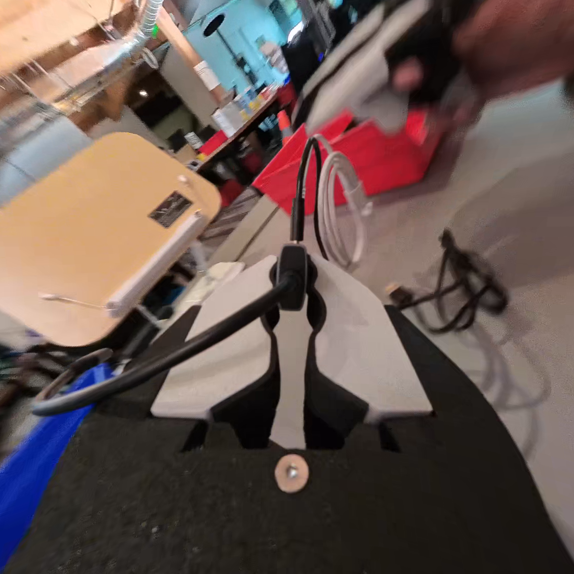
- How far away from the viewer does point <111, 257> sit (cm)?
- The camera is 43.3 centimeters from point <111, 257>.
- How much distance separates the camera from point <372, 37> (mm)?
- 198 millimeters or so.
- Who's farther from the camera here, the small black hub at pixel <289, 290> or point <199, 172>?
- Point <199, 172>.
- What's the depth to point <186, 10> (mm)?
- Approximately 4580 millimeters.
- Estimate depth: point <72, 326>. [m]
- I'd say 0.394 meters.
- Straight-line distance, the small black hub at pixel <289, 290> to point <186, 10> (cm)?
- Straight line: 667.4 centimeters.
